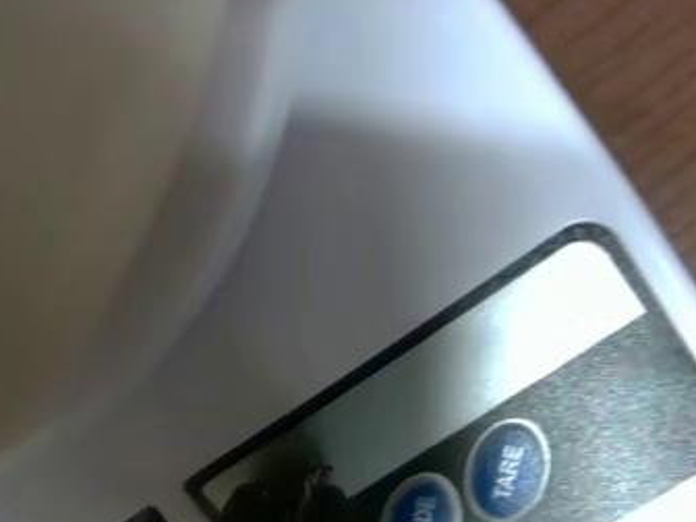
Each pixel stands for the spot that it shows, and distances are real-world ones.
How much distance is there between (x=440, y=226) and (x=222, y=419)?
40 mm

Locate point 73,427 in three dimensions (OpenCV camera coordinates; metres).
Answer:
(-0.040, 0.024, 0.093)

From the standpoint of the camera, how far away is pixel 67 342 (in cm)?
9.2

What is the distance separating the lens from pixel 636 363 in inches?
3.60

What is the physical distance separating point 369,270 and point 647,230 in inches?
1.40

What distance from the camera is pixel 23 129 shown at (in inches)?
3.54

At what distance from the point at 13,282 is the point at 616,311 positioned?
0.082m

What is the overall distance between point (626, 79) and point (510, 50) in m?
0.030

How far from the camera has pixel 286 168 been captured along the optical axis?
0.089 m

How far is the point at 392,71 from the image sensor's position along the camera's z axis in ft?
0.291

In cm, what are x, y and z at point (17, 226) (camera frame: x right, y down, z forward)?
(-4.6, -0.5, 9.1)

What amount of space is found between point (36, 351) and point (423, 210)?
0.058m

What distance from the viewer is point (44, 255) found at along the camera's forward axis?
9.1 cm

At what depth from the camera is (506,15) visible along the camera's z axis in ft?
0.293

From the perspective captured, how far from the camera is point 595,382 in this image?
0.092m

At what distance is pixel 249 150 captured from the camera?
0.290 feet

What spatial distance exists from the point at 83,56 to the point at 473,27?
0.168 ft

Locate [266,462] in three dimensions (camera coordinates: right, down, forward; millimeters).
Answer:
(-12, 29, 94)
